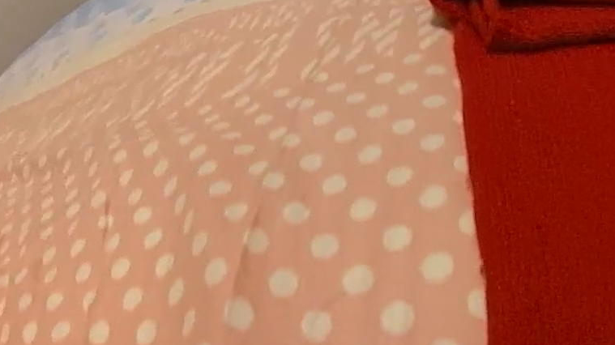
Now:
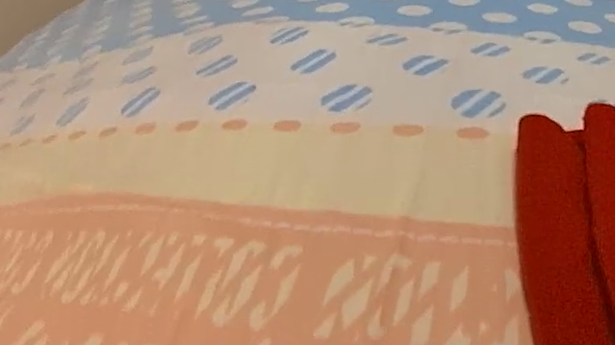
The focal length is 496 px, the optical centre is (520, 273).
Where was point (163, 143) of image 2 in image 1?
[221, 0]
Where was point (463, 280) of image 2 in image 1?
out of view
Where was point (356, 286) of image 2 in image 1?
[343, 1]
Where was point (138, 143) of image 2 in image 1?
[203, 5]
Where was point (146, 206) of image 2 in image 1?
[221, 15]
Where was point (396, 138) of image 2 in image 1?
out of view
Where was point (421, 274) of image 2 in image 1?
out of view
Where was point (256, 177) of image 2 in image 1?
out of view
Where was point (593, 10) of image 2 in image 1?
out of view
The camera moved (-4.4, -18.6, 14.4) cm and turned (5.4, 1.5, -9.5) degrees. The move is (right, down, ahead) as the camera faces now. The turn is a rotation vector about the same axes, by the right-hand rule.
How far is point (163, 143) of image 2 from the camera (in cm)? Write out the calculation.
Match in image 1: (221, 0)
Lens distortion: too large to triangulate
Depth by eye: about 20.8 cm
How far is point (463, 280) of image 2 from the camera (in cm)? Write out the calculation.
Match in image 1: out of view, so can't triangulate
Depth by eye: about 17.3 cm
